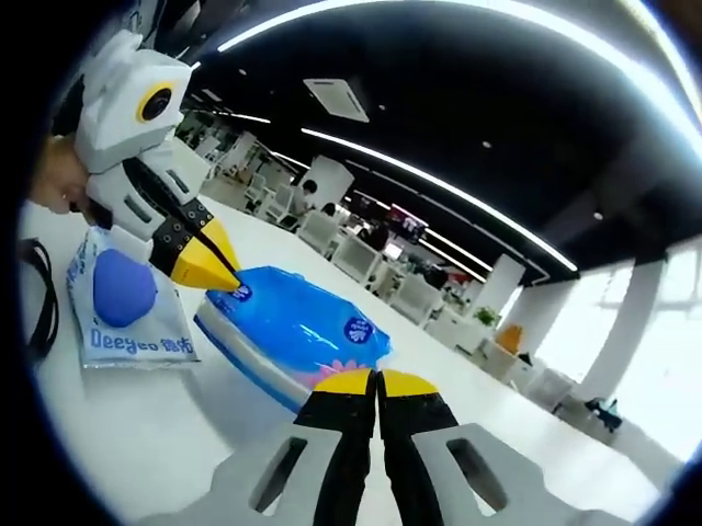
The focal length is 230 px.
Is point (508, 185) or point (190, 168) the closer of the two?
point (190, 168)

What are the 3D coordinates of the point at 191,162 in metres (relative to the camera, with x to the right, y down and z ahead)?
(-1.498, -0.874, 1.369)

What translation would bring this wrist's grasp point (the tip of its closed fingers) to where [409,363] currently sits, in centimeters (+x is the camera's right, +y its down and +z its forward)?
(7.0, 14.3, 31.9)

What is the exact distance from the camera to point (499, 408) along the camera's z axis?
1.430ft

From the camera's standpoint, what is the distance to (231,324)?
129 millimetres

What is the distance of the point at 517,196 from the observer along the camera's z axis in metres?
2.904

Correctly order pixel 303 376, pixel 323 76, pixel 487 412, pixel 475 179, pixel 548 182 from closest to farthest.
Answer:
pixel 303 376 → pixel 487 412 → pixel 548 182 → pixel 323 76 → pixel 475 179

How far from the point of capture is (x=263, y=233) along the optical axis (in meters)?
0.751

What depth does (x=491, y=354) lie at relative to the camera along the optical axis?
247.5cm

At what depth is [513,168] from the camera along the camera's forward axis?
8.115 feet

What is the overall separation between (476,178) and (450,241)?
5.478ft

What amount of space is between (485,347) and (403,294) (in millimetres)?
1302

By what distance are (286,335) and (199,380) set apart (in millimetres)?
82

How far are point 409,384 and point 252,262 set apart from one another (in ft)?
1.440

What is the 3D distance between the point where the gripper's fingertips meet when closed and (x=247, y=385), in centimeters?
12.7

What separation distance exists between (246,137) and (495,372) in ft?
20.293

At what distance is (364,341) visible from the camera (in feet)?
0.472

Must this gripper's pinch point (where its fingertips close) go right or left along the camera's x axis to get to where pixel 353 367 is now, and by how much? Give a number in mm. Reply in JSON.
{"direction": "left", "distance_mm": 21}

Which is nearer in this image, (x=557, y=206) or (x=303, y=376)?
(x=303, y=376)

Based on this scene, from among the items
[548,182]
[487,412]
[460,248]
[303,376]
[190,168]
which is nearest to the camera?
[303,376]

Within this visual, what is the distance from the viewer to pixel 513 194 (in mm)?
2917

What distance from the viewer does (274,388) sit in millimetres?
117

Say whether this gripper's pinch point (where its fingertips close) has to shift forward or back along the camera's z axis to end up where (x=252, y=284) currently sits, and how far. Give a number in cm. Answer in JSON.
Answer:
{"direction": "forward", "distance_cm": 2.0}

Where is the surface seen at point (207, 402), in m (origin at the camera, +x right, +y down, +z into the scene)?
(-0.114, 0.096, 0.112)

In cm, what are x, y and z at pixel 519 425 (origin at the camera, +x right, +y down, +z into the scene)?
(35.5, 37.9, 37.1)

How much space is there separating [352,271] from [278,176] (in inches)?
123.51

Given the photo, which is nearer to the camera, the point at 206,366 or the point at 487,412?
the point at 206,366
